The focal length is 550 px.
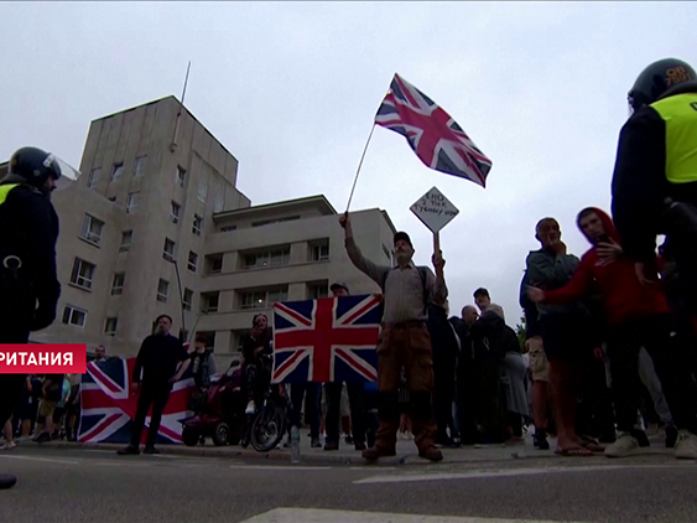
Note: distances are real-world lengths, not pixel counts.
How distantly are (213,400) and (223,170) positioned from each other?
1517 inches

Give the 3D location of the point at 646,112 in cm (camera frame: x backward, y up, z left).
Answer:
(-251, 66, -133)

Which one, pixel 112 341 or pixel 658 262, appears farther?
pixel 112 341

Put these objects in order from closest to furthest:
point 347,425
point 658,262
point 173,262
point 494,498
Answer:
point 494,498 → point 658,262 → point 347,425 → point 173,262

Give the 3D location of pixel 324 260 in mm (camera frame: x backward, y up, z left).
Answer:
(-37216, 38, 1618)

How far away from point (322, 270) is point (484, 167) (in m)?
29.5

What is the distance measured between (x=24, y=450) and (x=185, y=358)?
2.97 meters

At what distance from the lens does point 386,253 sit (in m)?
37.6

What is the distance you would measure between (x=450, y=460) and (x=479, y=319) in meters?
2.81

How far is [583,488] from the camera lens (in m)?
2.32

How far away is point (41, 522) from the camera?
2107 mm

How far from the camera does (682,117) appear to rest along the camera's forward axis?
2.45 metres

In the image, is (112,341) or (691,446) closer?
(691,446)

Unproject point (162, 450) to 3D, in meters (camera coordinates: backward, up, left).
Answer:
(-7.80, -2.70, 2.66)

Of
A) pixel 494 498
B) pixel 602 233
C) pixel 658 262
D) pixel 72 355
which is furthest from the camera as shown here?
pixel 602 233

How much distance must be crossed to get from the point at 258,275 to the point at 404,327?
1368 inches

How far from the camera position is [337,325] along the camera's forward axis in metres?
6.75

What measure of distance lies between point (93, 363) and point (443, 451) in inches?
280

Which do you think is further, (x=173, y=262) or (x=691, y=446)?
(x=173, y=262)

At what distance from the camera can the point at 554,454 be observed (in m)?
4.65

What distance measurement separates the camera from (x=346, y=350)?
6.59m

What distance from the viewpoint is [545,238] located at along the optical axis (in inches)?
210

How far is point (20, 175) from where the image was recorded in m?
3.45
